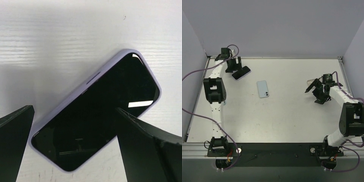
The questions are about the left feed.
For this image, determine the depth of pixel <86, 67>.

Approx. 15.5cm

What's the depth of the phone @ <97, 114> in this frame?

Approx. 16.3cm

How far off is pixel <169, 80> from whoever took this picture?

Approx. 18.9cm

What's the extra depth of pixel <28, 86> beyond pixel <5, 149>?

Approx. 5.2cm

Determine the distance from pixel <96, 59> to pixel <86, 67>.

Approx. 1.3cm

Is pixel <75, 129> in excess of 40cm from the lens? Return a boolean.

False

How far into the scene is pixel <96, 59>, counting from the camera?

Approx. 15.5cm

